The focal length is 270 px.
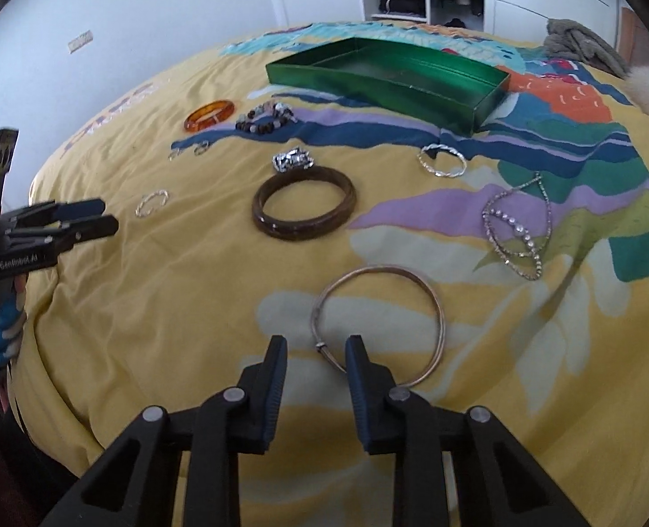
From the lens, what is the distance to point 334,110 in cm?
26.5

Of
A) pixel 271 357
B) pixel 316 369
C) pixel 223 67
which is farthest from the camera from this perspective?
pixel 223 67

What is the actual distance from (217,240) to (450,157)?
195mm

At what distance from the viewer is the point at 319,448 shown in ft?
0.334

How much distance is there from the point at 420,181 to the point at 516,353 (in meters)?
0.134

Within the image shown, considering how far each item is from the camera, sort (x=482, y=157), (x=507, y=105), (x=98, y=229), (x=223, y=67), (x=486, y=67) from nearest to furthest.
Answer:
(x=98, y=229) → (x=482, y=157) → (x=507, y=105) → (x=486, y=67) → (x=223, y=67)

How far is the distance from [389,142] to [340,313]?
0.164 metres

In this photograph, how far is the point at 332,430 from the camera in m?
0.106

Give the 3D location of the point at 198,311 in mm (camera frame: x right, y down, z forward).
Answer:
(-75, 29, 150)

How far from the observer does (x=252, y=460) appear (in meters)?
0.101

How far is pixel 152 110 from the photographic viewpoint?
41.1 cm

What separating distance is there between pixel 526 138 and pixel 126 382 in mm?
391

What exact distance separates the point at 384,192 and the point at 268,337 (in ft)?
0.402

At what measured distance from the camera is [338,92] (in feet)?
0.926

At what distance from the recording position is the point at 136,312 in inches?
6.14

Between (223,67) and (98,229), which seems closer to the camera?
(98,229)

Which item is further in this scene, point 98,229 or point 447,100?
point 447,100

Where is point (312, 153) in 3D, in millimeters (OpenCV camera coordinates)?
(-10, -97, 227)

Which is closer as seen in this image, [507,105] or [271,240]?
[271,240]

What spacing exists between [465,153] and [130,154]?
0.438m

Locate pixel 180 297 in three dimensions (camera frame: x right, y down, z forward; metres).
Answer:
(-0.093, 0.021, 0.157)

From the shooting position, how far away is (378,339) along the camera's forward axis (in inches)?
5.01

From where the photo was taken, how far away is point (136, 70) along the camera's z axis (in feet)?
3.763
